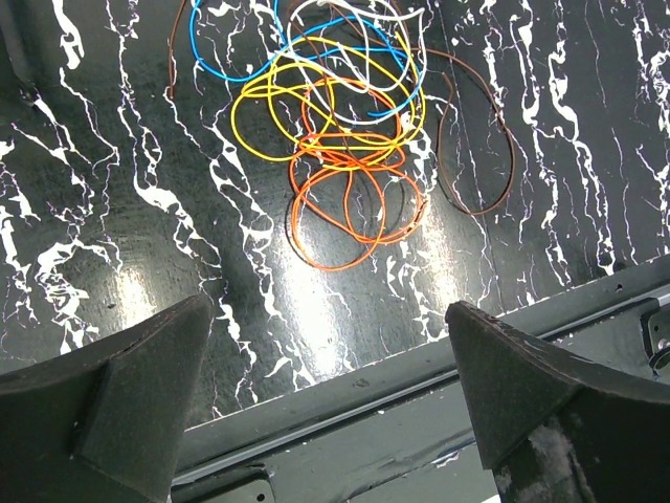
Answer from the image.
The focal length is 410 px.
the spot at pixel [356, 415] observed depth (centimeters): 34.9
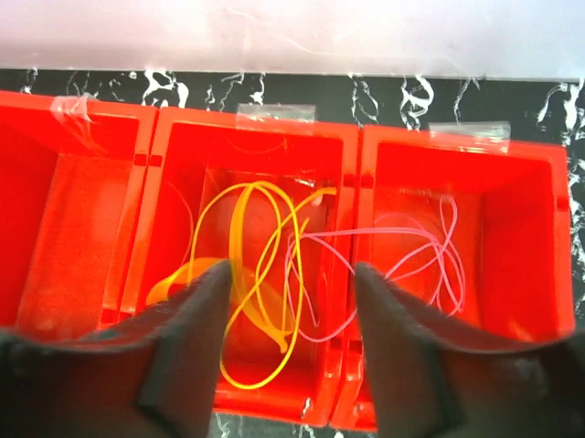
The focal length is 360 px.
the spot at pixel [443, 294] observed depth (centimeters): 26.2
